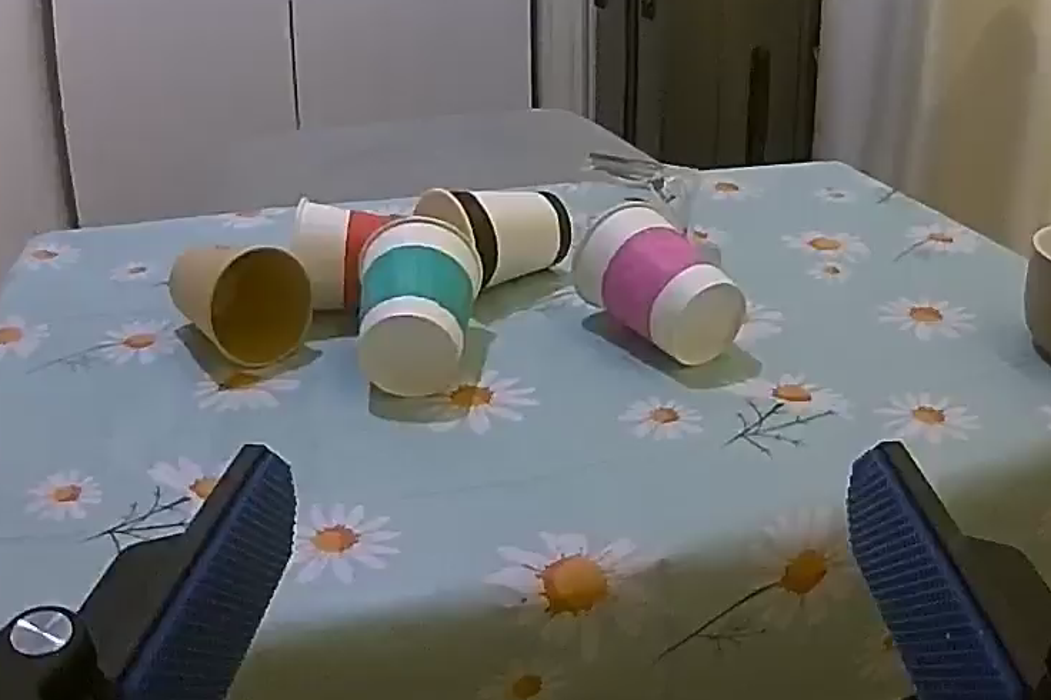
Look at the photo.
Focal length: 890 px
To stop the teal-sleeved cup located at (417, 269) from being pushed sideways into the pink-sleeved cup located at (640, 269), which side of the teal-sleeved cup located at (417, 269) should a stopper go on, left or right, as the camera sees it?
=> right
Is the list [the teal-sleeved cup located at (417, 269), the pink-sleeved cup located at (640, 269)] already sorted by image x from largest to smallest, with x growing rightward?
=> no
